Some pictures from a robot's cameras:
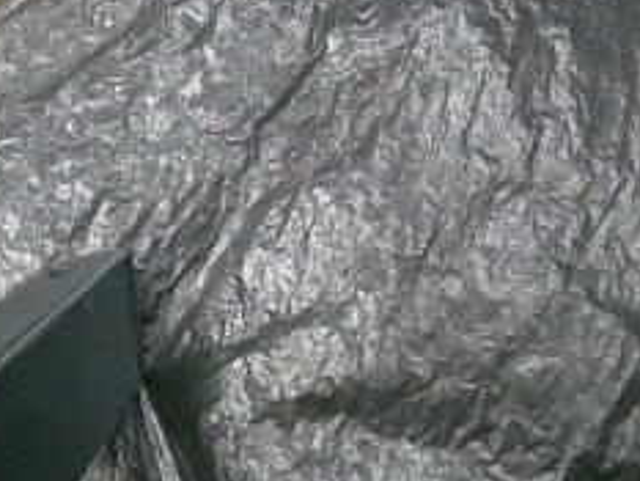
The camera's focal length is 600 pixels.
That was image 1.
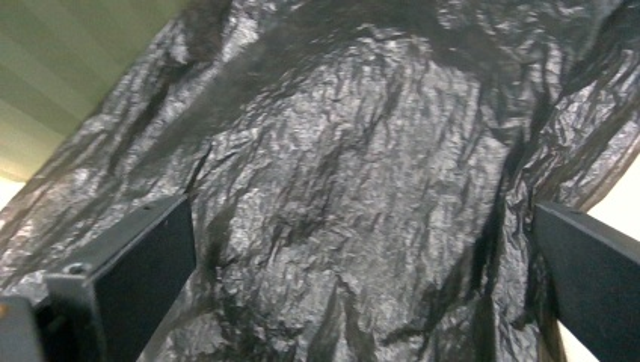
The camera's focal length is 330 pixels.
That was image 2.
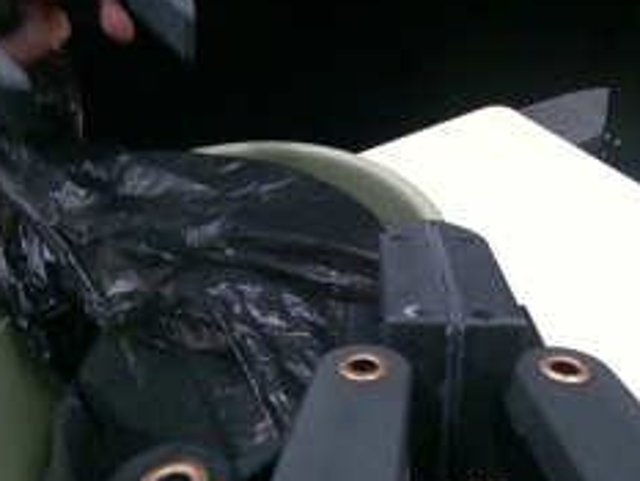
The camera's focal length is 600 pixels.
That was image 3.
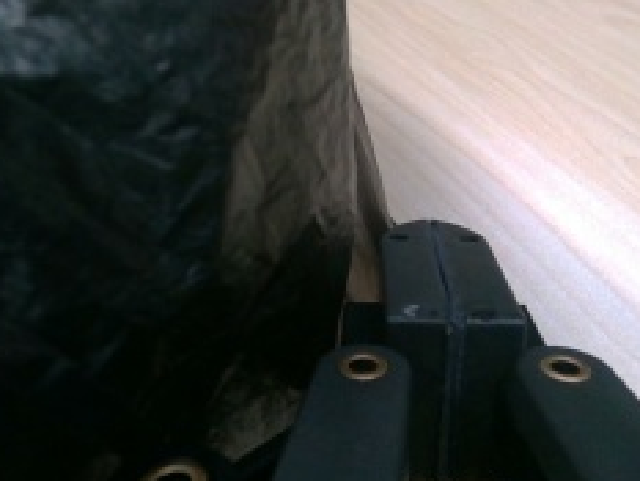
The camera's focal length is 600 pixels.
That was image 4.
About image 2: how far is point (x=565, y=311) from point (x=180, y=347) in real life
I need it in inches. My estimate is 3.9 inches.
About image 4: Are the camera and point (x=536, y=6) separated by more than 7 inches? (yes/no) Yes.
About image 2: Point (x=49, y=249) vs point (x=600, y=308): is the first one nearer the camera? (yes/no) No.
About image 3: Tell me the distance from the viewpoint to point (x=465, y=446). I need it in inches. Its depth is about 3.2 inches.
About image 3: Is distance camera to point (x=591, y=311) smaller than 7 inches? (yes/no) No.
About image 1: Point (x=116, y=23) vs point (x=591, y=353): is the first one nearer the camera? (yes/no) No.
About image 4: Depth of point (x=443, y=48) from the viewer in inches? About 12.6 inches.
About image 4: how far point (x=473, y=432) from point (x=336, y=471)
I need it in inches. About 1.3 inches apart.
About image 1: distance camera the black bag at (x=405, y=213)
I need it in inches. Roughly 5.3 inches.
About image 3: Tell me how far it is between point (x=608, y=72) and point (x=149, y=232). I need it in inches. My estimate is 66.7 inches.
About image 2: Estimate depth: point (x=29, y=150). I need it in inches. Somewhere near 6.3 inches.
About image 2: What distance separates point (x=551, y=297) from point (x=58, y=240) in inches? ~5.9 inches
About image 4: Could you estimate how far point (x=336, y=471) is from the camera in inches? I'd estimate 2.2 inches.
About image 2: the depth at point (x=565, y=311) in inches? 3.1 inches from the camera.
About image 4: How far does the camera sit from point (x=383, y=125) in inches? Roughly 11.7 inches.
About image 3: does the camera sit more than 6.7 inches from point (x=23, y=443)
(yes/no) Yes.
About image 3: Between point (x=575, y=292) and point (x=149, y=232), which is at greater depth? Point (x=575, y=292) is the more distant one.
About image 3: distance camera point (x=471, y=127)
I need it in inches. About 26.7 inches.
